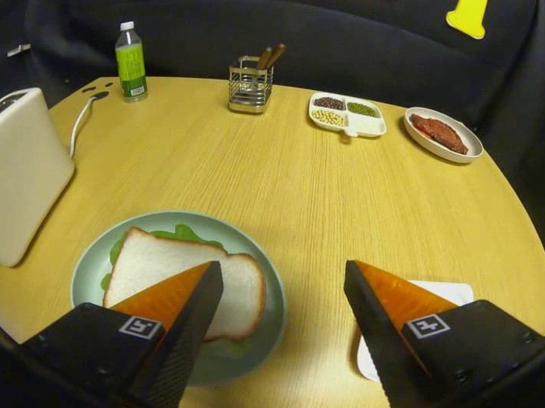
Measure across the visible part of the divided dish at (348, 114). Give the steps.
Physical size ~ 15.8 cm
Edge pixels: (308, 108), (386, 124)
Size in the image = sqrt((386 - 308)**2 + (124 - 108)**2) = 80 px
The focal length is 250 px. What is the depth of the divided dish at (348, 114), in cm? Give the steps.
Depth = focal length * physical size / size in the image = 250 * 15.8 / 80 = 49.4 cm
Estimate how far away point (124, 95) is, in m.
0.463
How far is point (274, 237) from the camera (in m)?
0.261
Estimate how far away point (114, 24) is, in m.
0.487
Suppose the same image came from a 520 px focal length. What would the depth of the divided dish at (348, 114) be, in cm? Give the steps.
Depth = focal length * physical size / size in the image = 520 * 15.8 / 80 = 102.7 cm
